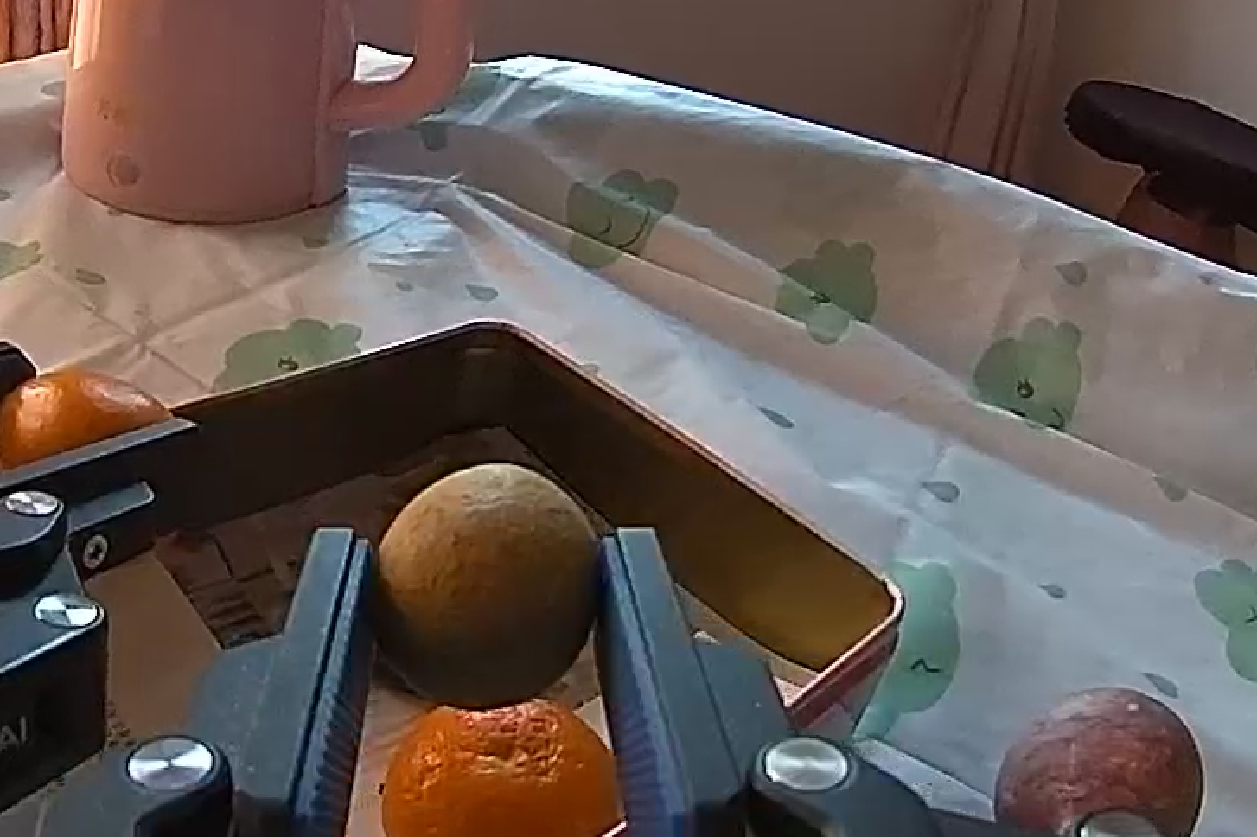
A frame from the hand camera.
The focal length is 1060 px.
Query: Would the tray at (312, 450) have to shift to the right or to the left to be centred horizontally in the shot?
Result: right
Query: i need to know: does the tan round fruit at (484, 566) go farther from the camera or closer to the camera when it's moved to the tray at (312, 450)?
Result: farther
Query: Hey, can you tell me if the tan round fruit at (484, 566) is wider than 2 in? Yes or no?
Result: no
